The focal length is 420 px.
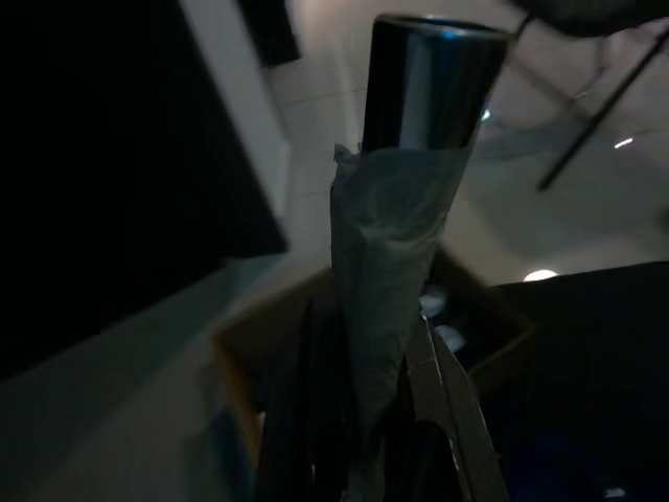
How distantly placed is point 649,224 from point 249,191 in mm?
879

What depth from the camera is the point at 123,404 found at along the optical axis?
3.008ft

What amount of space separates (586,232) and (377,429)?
1.017 meters

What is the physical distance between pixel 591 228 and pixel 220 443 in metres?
0.916

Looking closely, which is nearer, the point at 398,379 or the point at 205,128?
the point at 398,379

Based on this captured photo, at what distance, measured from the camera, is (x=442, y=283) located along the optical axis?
0.826 m

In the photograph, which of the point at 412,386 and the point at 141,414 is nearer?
the point at 412,386

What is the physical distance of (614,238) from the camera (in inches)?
35.12

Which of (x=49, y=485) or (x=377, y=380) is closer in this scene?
(x=377, y=380)

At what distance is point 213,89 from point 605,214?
885mm

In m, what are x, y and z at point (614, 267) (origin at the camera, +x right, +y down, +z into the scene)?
(0.582, 0.029, 0.855)

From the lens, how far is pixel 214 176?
35.80 inches

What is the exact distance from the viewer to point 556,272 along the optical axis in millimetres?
876

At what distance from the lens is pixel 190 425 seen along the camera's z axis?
0.862 m

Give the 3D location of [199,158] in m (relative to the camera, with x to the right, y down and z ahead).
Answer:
(-0.279, -0.198, 0.876)

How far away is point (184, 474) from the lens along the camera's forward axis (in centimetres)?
81.5

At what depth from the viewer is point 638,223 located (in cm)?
90.3
